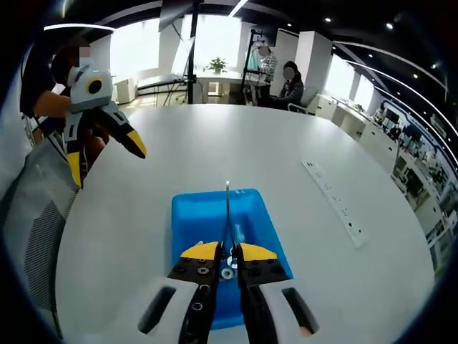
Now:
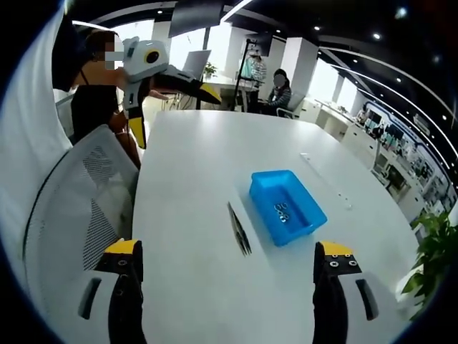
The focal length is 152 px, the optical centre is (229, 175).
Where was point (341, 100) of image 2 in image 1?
[358, 99]
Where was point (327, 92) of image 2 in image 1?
[343, 89]
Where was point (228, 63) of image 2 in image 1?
[239, 58]
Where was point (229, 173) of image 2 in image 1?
[169, 186]
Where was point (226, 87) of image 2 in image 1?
[234, 81]
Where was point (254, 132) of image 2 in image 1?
[237, 127]
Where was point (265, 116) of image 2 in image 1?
[263, 108]
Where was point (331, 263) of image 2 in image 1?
on the gripper
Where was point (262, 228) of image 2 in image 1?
hidden
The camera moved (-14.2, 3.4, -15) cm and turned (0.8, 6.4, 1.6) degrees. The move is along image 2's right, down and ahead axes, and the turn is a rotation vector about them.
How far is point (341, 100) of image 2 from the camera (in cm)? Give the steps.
In image 1: (358, 99)
Lens distortion: too large to triangulate
Estimated depth ≈ 396.1 cm
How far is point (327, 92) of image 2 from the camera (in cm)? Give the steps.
In image 1: (343, 89)
Lens distortion: too large to triangulate
Estimated depth ≈ 378.5 cm
